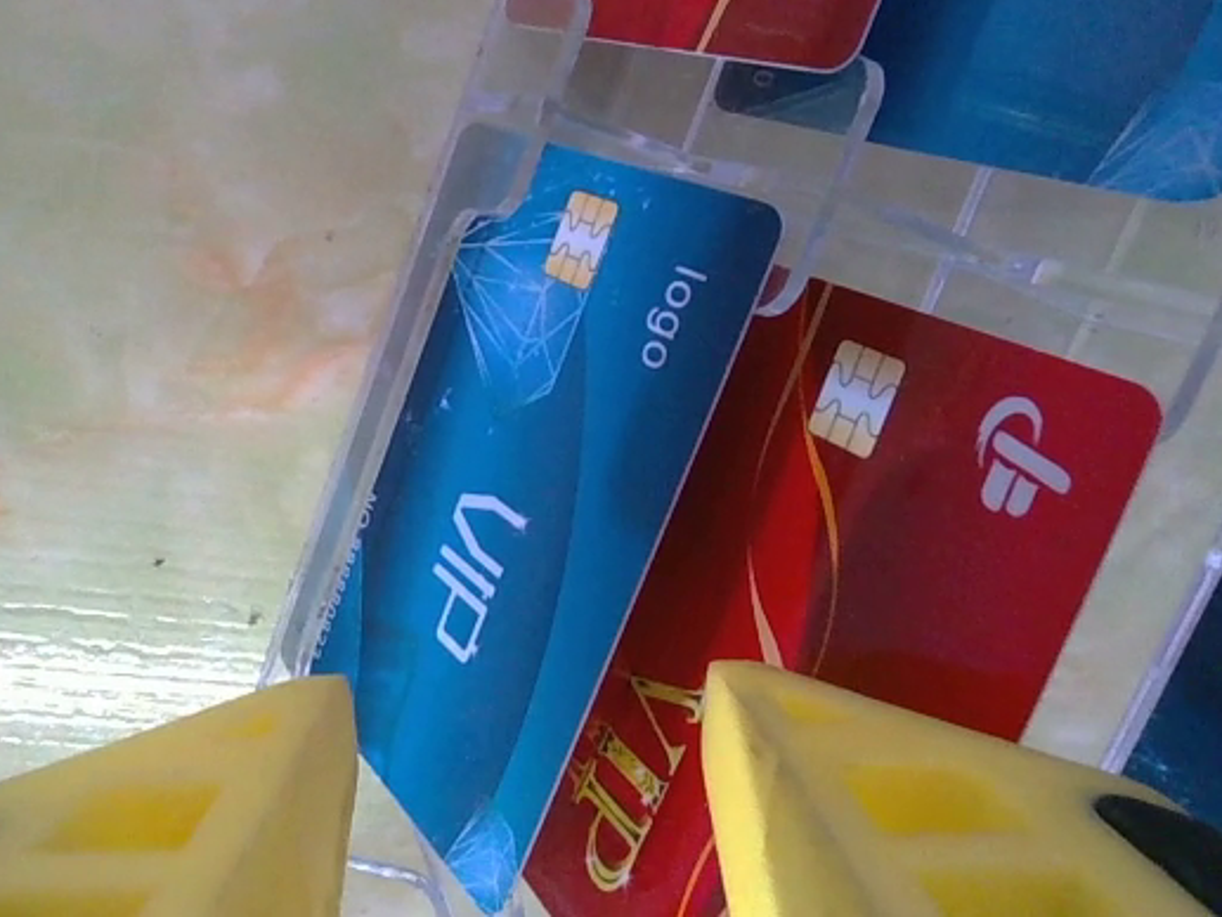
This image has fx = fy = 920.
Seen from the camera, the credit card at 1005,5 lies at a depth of 0.093 meters.
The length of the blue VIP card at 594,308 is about 0.084 meters.
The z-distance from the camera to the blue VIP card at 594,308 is 0.108 meters.
